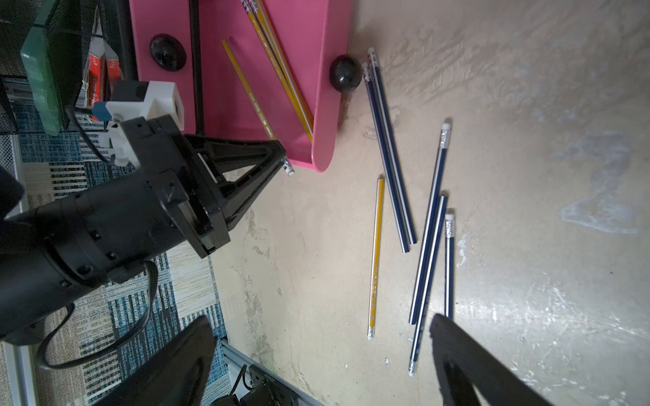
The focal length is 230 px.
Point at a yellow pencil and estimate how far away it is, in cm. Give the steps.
Location: (380, 181)
Opposite edges: (370, 339), (381, 177)
Size in pixels = √((381 − 370)² + (339 − 177)²) = 162 px
Real size ≈ 19.3 cm
Depth = focal length × real size ÷ size in pixels = 230 × 19.3 ÷ 162 = 27.4 cm
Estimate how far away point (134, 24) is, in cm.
21.0
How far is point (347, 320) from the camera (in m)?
0.320
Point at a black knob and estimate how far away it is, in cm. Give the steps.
Location: (168, 51)
Opposite edges: (156, 63), (179, 41)
Size in pixels = √((179 − 156)² + (63 − 41)²) = 32 px
Real size ≈ 3.0 cm
Depth = focal length × real size ÷ size in pixels = 230 × 3.0 ÷ 32 = 21.6 cm
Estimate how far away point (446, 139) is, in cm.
19.8
